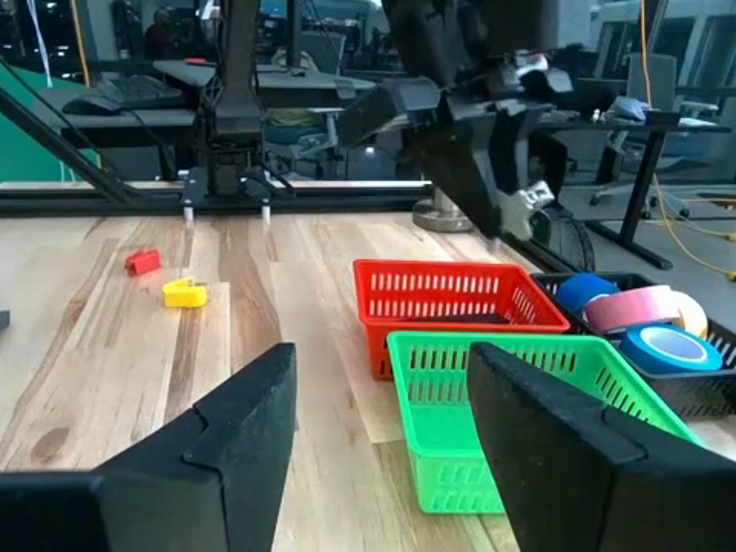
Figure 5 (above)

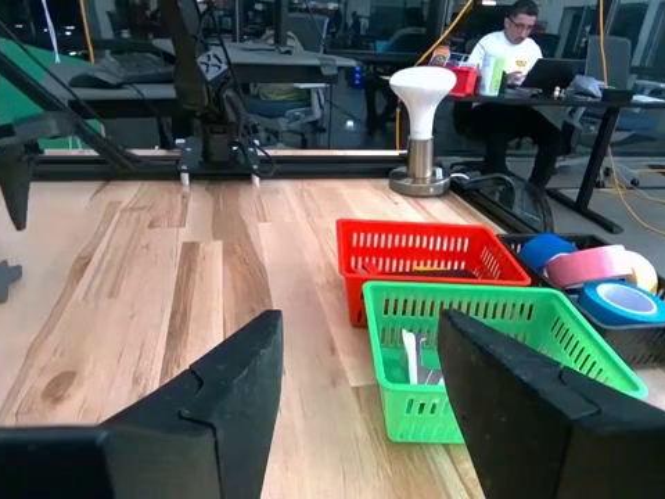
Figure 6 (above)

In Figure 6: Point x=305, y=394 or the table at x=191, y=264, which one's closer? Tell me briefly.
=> Going with point x=305, y=394.
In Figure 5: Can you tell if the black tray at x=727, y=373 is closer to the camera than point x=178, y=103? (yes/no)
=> yes
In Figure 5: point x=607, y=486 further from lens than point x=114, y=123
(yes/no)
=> no
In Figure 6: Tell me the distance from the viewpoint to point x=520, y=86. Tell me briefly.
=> 86.4 inches, roughly.
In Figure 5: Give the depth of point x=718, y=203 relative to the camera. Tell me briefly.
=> It's about 157.3 inches away.
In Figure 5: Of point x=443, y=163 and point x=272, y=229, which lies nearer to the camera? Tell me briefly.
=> Going with point x=443, y=163.
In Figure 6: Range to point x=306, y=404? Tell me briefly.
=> I'd estimate 12.0 inches.
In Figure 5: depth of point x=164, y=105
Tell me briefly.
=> The camera is 43.0 inches from point x=164, y=105.
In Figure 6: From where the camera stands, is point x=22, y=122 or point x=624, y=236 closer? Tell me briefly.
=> Point x=22, y=122 is nearer.
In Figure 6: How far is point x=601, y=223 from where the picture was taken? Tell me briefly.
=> Roughly 120.7 inches.
